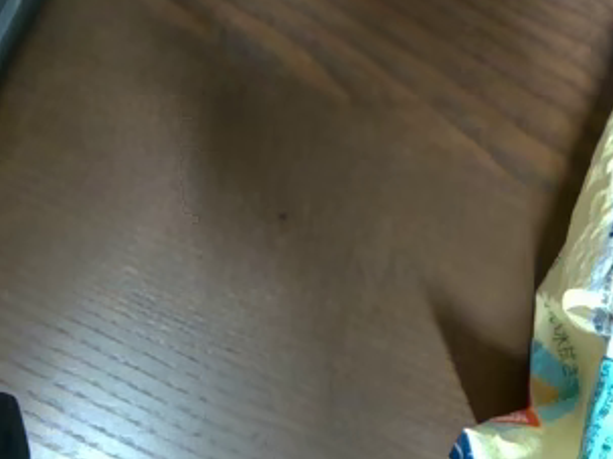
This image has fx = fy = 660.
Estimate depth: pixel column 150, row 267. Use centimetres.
about 25.9 cm
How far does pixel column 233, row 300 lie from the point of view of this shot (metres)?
about 0.263 m
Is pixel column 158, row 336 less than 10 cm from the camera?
no
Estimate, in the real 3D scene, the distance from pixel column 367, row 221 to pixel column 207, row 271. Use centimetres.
about 6.8 cm
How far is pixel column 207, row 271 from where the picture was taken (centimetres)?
about 26.2 cm
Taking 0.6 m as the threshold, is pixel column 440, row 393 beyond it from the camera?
no
